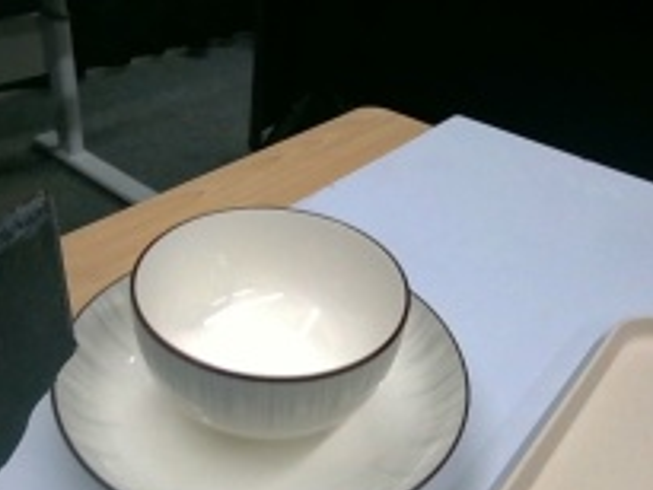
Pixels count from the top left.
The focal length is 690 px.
The point at (262, 443) sits 12.0 in from the camera.
Looking at the point at (240, 319) and the point at (100, 179), the one further back is the point at (100, 179).
In camera coordinates, the point at (514, 399) has a depth of 13.6 in.
